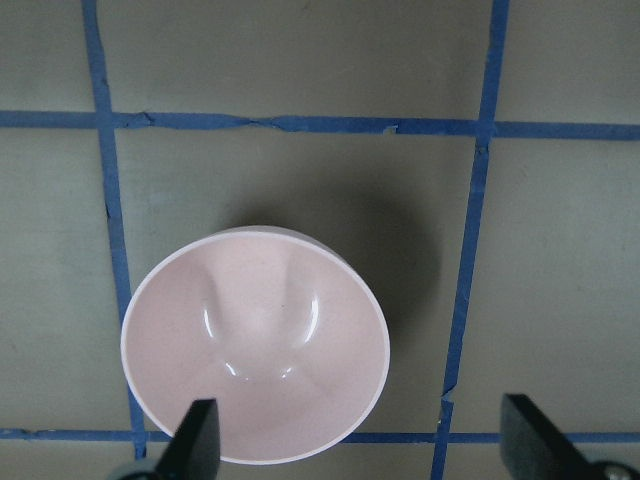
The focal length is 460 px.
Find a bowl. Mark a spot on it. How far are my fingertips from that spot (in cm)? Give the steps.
Where the fingertips would meet: pixel (357, 410), depth ~ 16.0 cm
Bowl: pixel (256, 345), depth ~ 32.7 cm
Forward = object depth - fingertip depth = 32.7 - 16.0 = 16.7 cm
Right of the fingertips ~ -6.0 cm
Down from the fingertips ~ 1.7 cm
Distance = sqrt(forward**2 + right**2 + down**2) = sqrt(16.7**2 + (-6.0)**2 + 1.7**2) = 17.8 cm
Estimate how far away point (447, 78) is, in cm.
27.6
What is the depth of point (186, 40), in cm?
26.7
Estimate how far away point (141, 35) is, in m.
0.266
